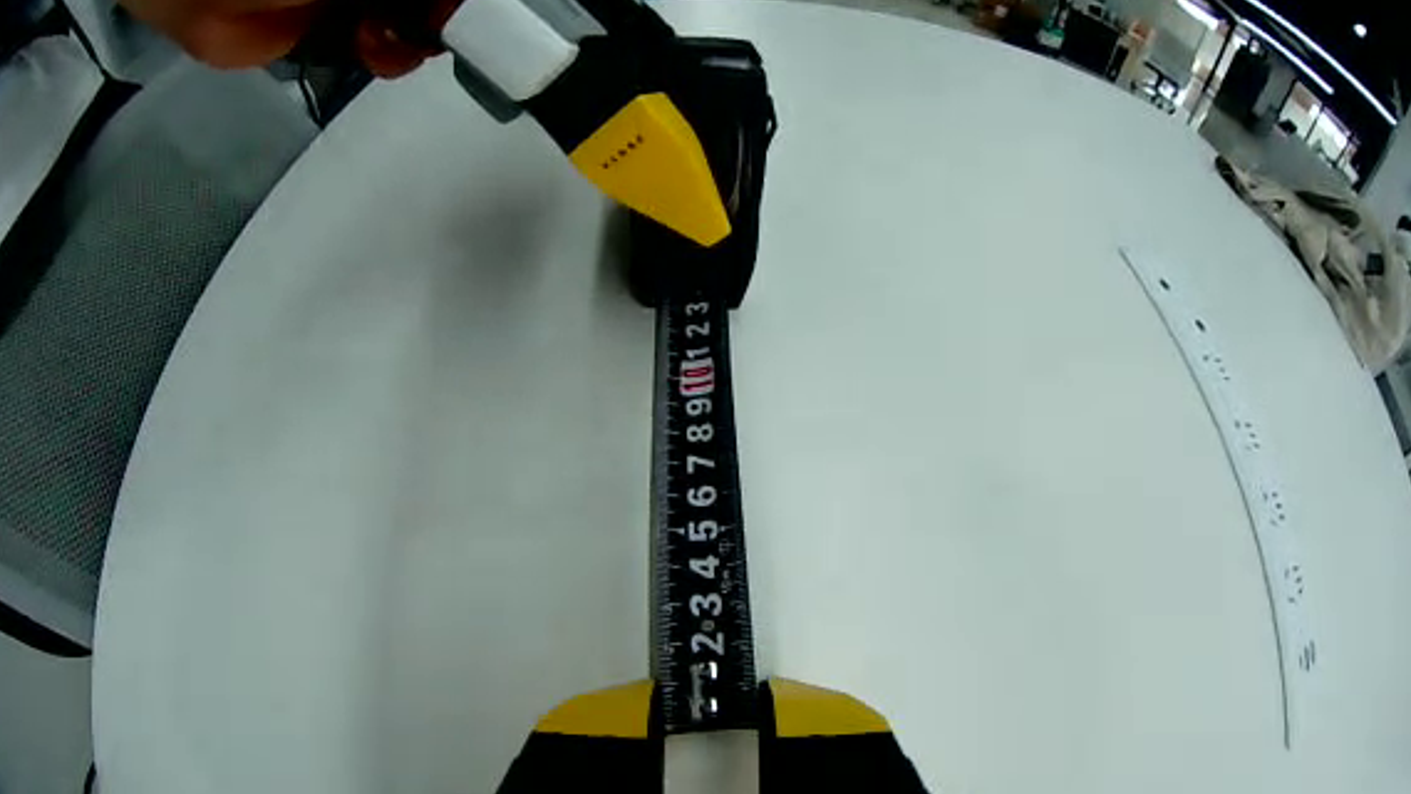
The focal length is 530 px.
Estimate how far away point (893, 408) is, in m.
0.172
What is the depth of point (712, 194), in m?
0.133
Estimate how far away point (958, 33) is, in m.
0.452
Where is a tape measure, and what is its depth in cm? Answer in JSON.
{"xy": [703, 646], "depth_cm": 11.6}
